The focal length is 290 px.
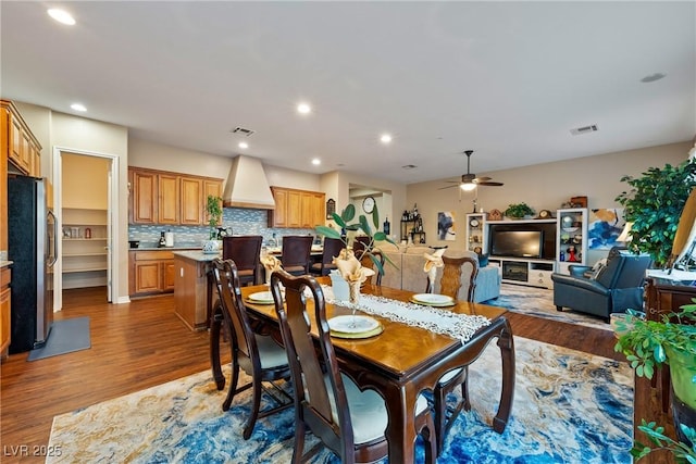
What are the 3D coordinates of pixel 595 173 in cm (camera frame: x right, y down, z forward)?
(501, -119, 588)

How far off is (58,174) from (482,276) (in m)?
6.44

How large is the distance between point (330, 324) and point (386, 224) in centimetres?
746

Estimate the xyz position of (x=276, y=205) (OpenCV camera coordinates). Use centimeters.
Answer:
(-168, -61, 685)

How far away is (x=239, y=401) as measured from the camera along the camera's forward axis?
2043mm

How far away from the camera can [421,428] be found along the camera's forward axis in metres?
1.19

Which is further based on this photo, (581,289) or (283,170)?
(283,170)

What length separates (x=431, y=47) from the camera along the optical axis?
248 centimetres

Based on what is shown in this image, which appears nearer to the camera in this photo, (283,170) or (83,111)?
(83,111)

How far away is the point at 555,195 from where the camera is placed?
21.1ft

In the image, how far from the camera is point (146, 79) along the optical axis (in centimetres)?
306

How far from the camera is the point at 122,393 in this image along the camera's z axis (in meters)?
2.11

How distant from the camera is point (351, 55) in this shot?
262 cm

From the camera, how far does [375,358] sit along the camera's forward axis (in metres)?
1.08

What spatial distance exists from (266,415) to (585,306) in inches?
180

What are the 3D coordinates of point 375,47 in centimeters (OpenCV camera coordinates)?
(24, -159, 249)

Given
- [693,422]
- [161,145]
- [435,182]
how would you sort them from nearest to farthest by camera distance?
1. [693,422]
2. [161,145]
3. [435,182]

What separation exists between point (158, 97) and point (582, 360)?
5328 millimetres

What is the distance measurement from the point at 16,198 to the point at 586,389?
5.21m

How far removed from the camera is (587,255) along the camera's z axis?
5.94 meters

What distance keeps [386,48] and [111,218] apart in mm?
4660

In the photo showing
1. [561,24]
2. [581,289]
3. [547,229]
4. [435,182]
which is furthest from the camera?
[435,182]

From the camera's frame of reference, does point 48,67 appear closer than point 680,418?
No
